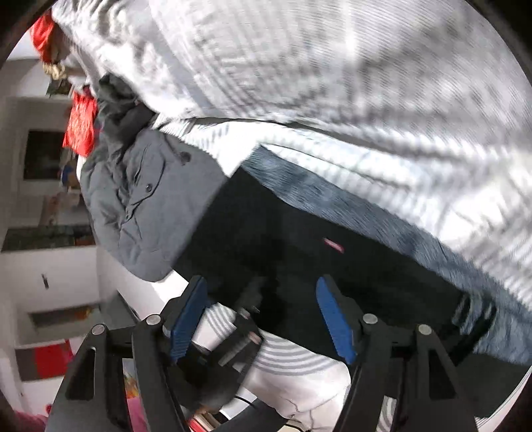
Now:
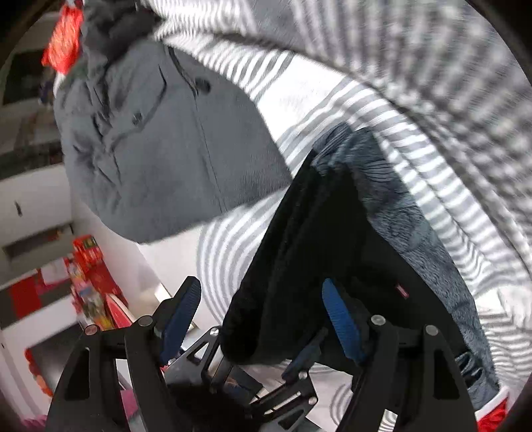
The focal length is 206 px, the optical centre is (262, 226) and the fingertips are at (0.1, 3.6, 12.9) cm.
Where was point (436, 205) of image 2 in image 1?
[332, 170]
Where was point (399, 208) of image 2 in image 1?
[306, 186]
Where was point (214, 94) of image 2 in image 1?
[193, 160]
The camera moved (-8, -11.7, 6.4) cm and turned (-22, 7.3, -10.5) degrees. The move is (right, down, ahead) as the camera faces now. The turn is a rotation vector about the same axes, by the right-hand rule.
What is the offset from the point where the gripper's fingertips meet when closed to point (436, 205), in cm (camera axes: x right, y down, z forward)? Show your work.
In image 1: (332, 170)
Lens distortion: significant, but it mostly cancels in the depth
Corrected for the turn = (332, 170) rotated by (22, -7.3, 10.5) degrees = (332, 90)
Parallax in y = 90 - 205 = -115 px
Pixels from centre = 90 - 226 = -136 px
Depth = (focal length · move down - pixels from centre · move ahead) / parallax = (206 · (-11.7) - (-136) · 6.4) / (-115) = (-2410.2 - (-870.4)) / (-115) = -1539.8 / (-115) = 13.4 cm
Right of the camera ≈ 15.4 cm
Down from the camera ≈ -1.9 cm
From the fingertips = (right, down, depth) - fingertips = (15.4, -1.9, 13.4) - (0.1, 3.6, 12.9) = (15.3, -5.5, 0.5) cm
Between the fingers? no
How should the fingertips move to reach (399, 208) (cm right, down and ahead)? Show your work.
In image 1: (306, 186)
Lens distortion: significant, but it mostly cancels in the depth
Corrected for the turn = (306, 186) rotated by (22, -7.3, 10.5) degrees = (299, 103)
Parallax in y = 103 - 208 = -105 px
Pixels from centre = 103 - 226 = -123 px
Depth = (focal length · move down - pixels from centre · move ahead) / parallax = (206 · (-11.7) - (-123) · 6.4) / (-105) = (-2410.2 - (-787.2)) / (-105) = -1623 / (-105) = 15.5 cm
Right of the camera ≈ 12.3 cm
Down from the camera ≈ -1.6 cm
From the fingertips = (right, down, depth) - fingertips = (12.3, -1.6, 15.5) - (0.1, 3.6, 12.9) = (12.2, -5.2, 2.6) cm
Between the fingers? no
